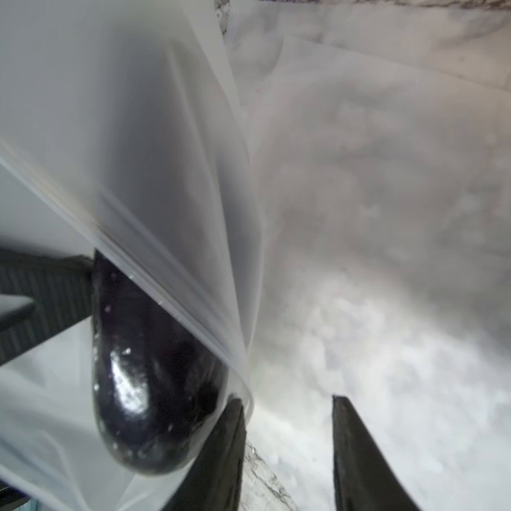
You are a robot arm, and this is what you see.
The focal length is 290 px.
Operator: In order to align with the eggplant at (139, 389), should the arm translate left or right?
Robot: Left
